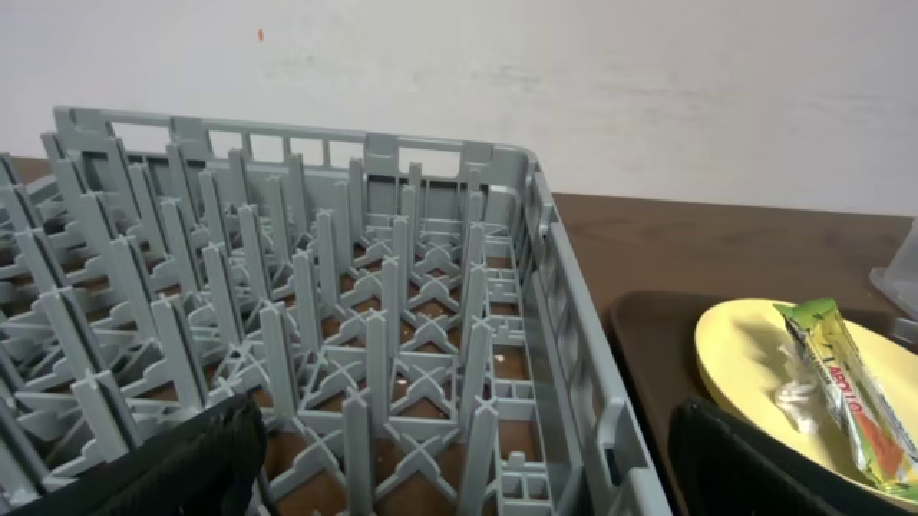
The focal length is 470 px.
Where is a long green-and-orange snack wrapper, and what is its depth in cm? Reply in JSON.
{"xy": [862, 413], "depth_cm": 28.5}
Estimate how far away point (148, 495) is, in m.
0.064
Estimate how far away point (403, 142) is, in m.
0.457
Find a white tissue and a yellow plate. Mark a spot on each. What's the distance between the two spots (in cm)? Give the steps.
White tissue: pixel (798, 394), depth ≈ 31.6 cm
Yellow plate: pixel (740, 334), depth ≈ 37.6 cm
Gap in the image plane ≈ 3.2 cm
Depth gap = 37.6 - 31.6 = 6.0 cm
Distance = sqrt(gap in the image plane^2 + depth gap^2) = sqrt(3.2^2 + 6.0^2) = 6.8 cm
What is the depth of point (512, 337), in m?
0.344
